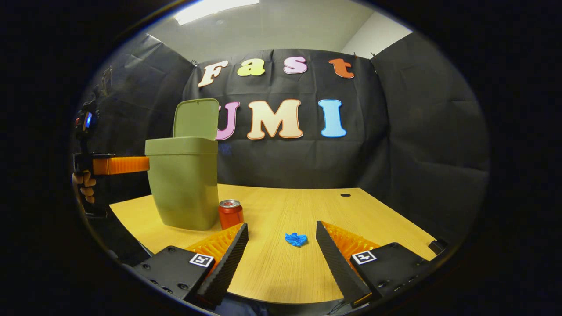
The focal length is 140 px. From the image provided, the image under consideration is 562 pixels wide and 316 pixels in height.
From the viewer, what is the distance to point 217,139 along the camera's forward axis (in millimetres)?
923

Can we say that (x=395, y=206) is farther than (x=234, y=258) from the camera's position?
Yes

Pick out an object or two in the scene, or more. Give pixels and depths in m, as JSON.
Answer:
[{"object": "wooden table", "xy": [285, 272], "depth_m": 0.198}, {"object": "red pop can", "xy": [230, 214], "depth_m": 0.299}, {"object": "blue crumpled paper", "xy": [297, 239], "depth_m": 0.303}, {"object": "olive-green bin", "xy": [184, 184], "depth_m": 0.298}]

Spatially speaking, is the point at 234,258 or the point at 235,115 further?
the point at 235,115

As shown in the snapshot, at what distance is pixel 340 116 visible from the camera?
2.532 feet

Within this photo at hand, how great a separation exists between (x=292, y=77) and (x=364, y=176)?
88.9cm

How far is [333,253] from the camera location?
86 millimetres

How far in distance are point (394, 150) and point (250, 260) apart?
3.338ft

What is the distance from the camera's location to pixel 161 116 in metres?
0.75

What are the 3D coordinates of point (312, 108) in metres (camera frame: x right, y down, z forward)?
(0.225, -0.449, 0.793)

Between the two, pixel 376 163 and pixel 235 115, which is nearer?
pixel 376 163

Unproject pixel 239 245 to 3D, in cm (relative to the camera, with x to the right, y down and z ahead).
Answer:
(-3.3, 7.2, 10.7)

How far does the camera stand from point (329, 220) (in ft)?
1.35

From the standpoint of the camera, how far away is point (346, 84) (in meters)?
0.72

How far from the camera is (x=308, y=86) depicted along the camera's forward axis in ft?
2.54

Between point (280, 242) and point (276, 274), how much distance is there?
120 millimetres

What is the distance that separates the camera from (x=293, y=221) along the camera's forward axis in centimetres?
42.5

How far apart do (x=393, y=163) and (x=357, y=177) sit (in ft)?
0.98
